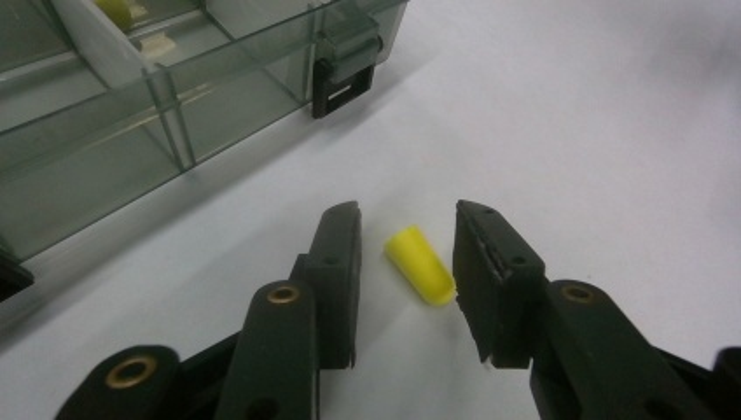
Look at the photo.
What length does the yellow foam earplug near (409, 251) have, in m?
0.025 m
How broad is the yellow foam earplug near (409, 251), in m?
0.011 m
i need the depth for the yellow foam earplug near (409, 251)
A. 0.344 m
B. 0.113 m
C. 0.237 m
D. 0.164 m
B. 0.113 m
